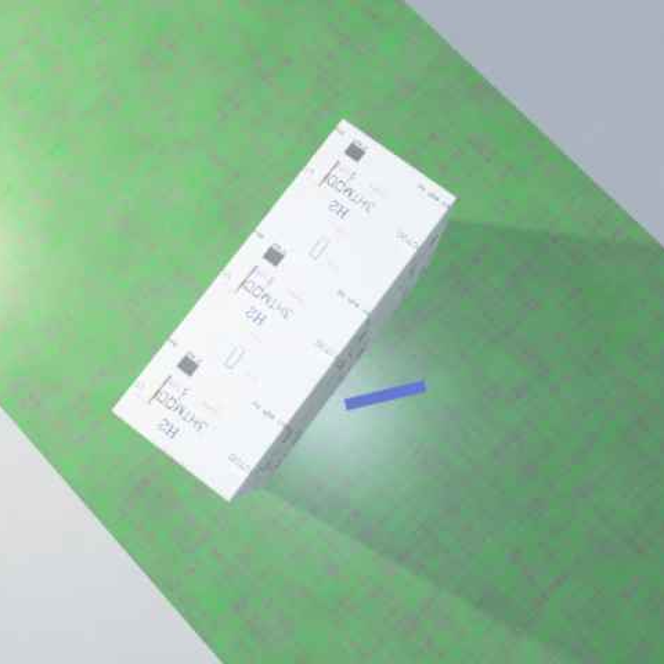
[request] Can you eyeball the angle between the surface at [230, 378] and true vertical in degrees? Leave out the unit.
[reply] 90
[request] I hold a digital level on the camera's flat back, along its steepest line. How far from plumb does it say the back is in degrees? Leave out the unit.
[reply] 80
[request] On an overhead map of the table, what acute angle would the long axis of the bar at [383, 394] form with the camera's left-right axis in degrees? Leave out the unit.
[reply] 13
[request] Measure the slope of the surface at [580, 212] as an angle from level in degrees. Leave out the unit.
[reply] 0
